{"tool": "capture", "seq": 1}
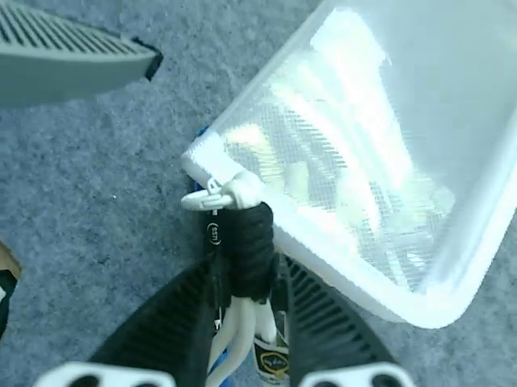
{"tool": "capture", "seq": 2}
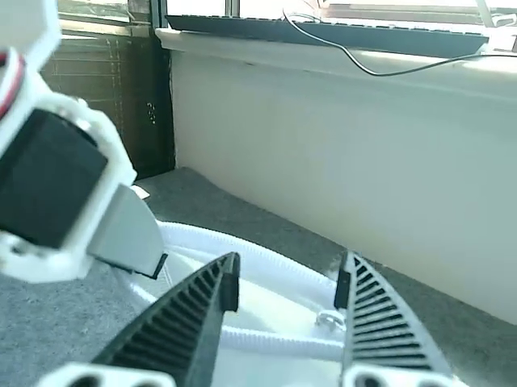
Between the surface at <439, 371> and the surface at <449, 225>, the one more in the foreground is the surface at <439, 371>.
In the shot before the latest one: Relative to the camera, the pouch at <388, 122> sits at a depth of 206 millimetres.
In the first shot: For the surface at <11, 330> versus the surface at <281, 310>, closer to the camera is the surface at <281, 310>.
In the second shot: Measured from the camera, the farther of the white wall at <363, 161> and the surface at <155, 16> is the surface at <155, 16>.
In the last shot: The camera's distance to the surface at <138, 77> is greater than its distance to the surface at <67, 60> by 88 millimetres.
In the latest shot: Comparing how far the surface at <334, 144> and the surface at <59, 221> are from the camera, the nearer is the surface at <59, 221>.
